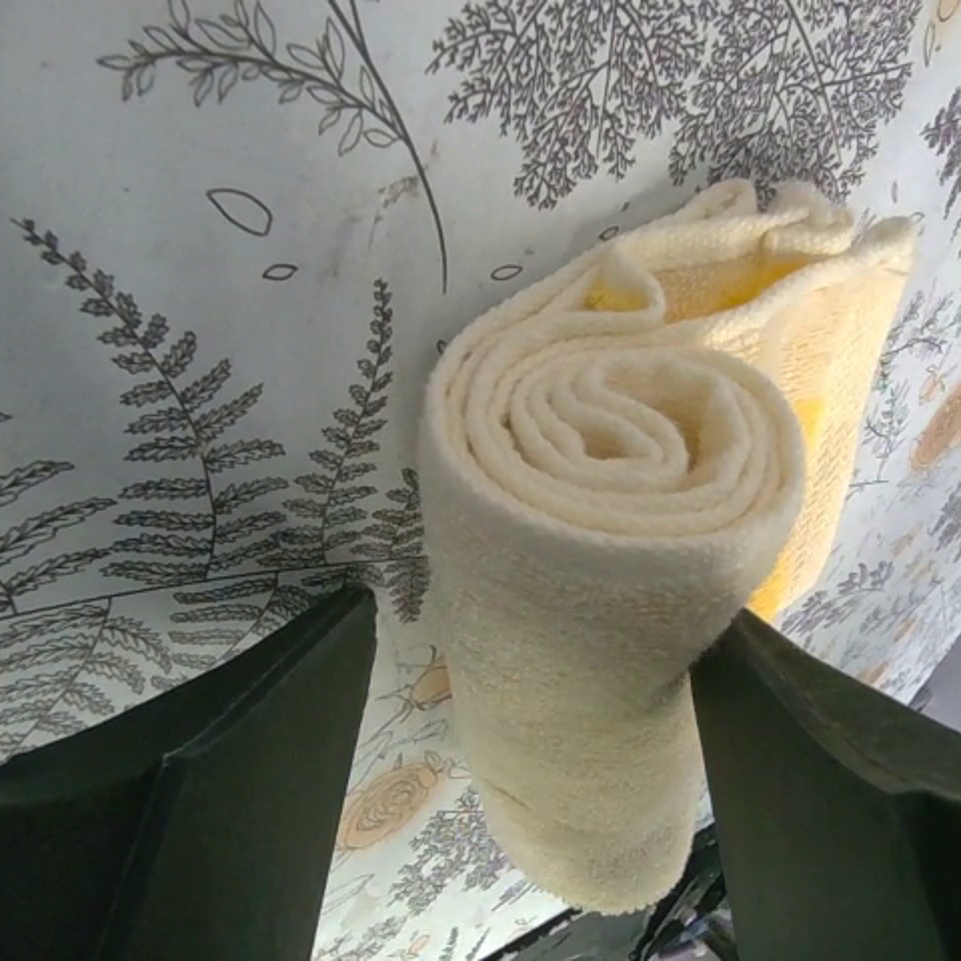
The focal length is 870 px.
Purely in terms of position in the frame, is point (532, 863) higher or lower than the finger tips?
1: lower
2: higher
1
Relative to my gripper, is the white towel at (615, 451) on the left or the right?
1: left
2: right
2
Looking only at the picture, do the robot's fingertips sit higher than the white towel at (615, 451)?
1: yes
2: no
2
